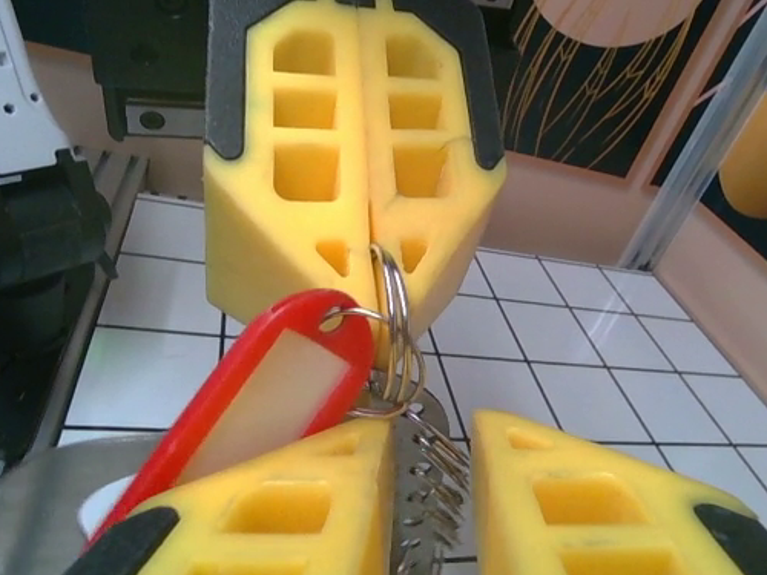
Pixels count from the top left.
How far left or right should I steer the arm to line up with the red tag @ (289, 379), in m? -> 0.020 m to the left
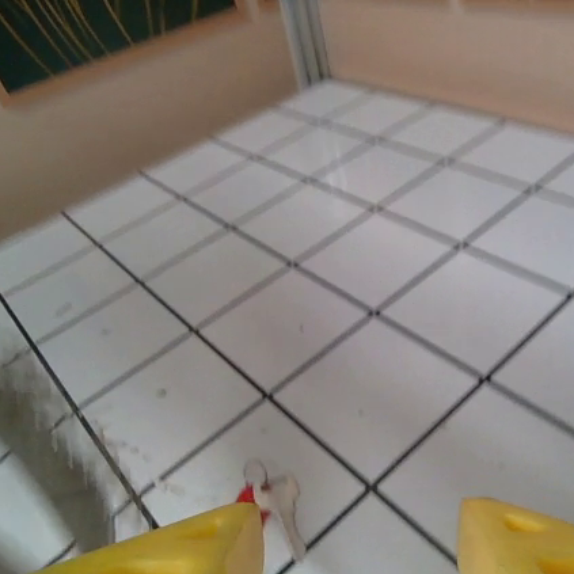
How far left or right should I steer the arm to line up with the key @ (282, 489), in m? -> 0.039 m to the left
